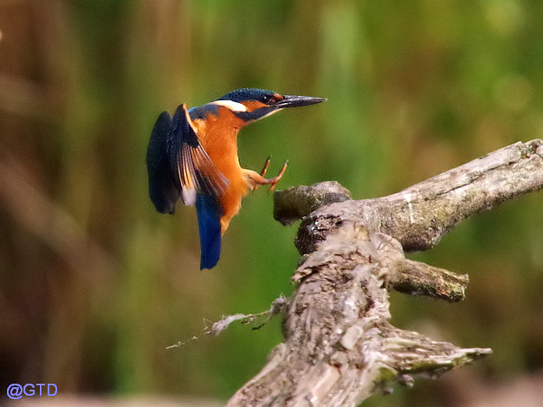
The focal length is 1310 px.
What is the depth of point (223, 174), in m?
0.87
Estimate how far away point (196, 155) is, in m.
0.86
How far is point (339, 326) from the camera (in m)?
0.80
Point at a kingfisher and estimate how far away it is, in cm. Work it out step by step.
Pixel: (210, 159)
Endpoints: (172, 213), (250, 88)
Size in the image = √((250 - 172)² + (213 - 88)²) = 147 px
Actual size ≈ 9.9 cm
Distance from the camera = focal length × actual size / size in the image = 1310 × 9.9 / 147 = 88.2 cm
